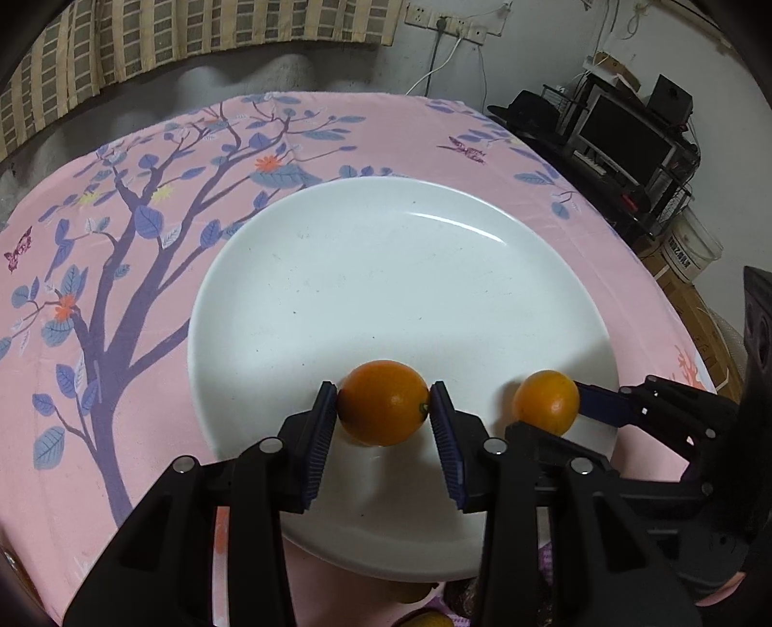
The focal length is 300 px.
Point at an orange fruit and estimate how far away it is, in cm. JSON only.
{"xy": [381, 397], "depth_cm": 10.8}
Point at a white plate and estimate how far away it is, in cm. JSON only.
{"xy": [350, 273], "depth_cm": 18.9}
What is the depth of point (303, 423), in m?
0.092
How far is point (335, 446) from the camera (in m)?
0.128
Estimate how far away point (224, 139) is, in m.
0.267
